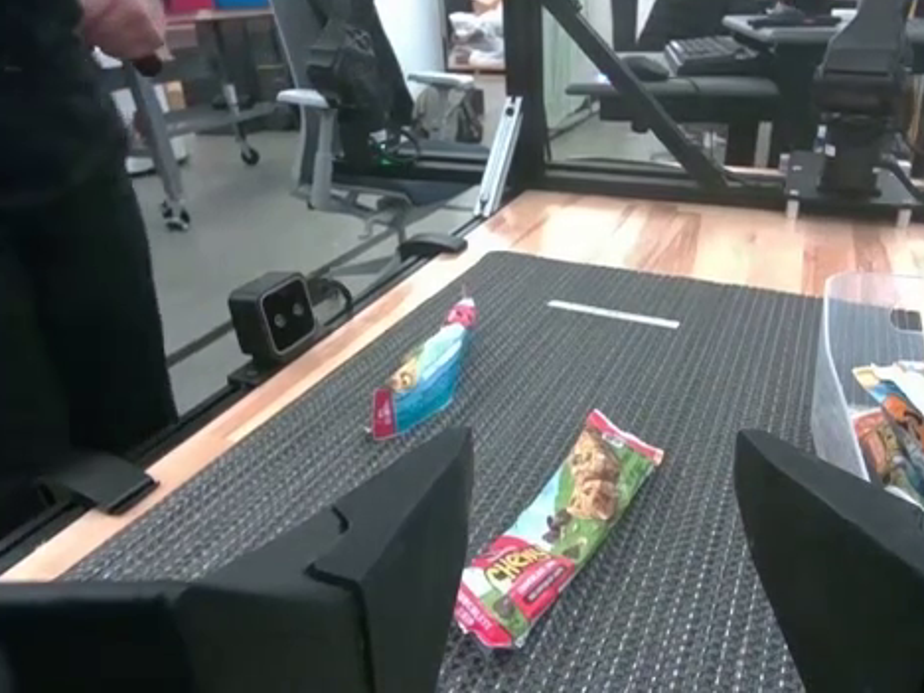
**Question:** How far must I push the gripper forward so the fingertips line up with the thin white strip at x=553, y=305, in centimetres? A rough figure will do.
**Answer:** 39 centimetres

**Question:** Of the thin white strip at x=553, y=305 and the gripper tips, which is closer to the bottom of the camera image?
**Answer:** the gripper tips

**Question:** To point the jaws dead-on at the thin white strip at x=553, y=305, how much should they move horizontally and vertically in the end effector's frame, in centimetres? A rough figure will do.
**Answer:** left by 1 centimetre and down by 9 centimetres

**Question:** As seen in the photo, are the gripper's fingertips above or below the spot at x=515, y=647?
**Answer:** above

